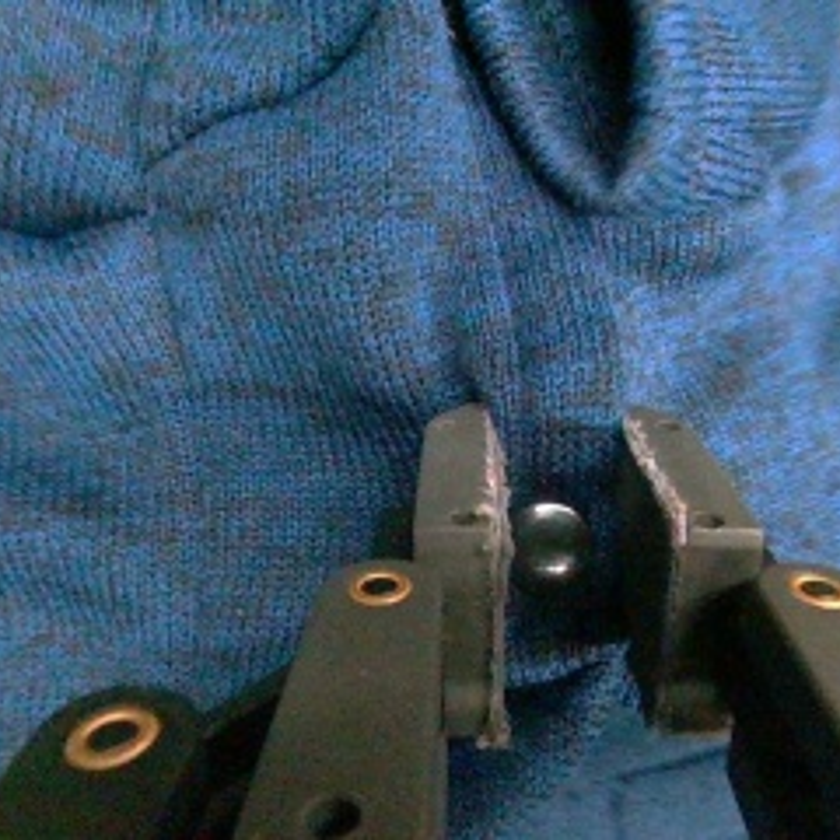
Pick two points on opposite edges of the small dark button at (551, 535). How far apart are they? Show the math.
Actual span ≈ 1.3 cm
Edge pixels: (551, 502), (551, 596)
Apparent span = 596 - 502 = 94 px
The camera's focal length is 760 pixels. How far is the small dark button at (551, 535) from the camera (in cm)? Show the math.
Depth = focal length · actual span / apparent span = 760 · 1.3 / 94 = 10.5 cm
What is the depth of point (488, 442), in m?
0.094
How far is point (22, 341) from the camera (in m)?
0.102
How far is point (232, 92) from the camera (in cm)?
11.0
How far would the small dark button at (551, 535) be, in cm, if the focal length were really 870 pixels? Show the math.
Depth = focal length · actual span / apparent span = 870 · 1.3 / 94 = 12.0 cm
